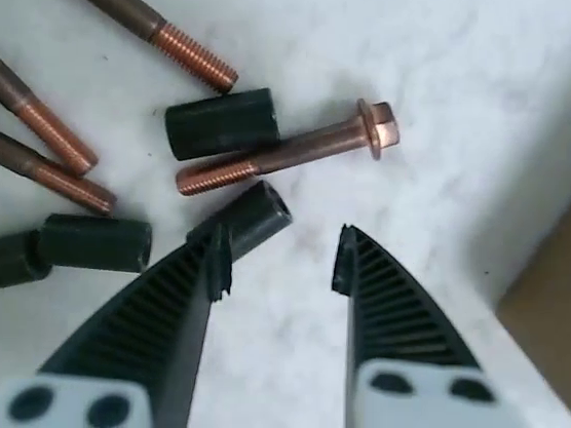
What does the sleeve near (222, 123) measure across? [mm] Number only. 16
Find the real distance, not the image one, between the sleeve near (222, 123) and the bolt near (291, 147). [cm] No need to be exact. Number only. 2
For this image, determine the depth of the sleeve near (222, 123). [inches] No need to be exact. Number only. 5
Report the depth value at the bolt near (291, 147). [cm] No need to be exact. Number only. 14
